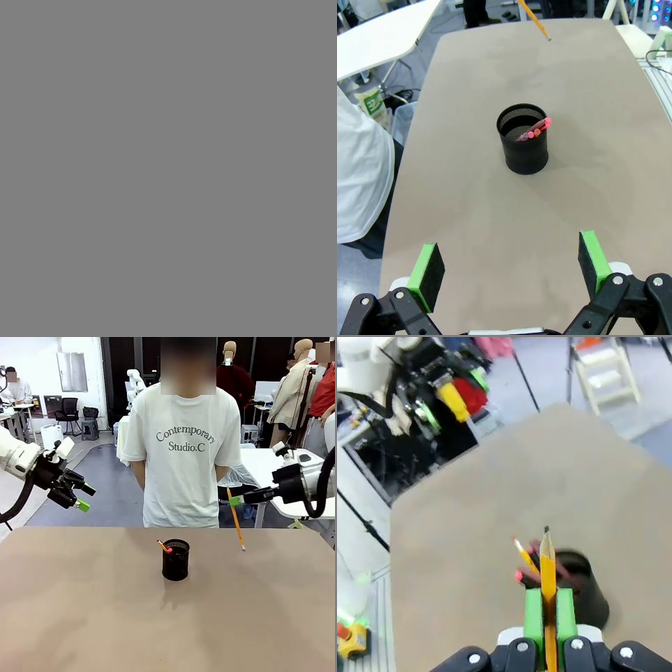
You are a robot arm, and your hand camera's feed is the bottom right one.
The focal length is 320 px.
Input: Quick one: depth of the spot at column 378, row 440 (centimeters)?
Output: about 351.9 centimeters
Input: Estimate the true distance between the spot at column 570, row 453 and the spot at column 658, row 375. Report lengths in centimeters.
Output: about 279.1 centimeters
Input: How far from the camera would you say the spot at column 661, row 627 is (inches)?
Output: about 14.0 inches
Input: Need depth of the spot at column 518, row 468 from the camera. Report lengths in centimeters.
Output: about 76.2 centimeters
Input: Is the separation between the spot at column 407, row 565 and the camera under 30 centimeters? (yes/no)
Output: no
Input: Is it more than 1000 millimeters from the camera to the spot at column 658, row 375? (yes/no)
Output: yes
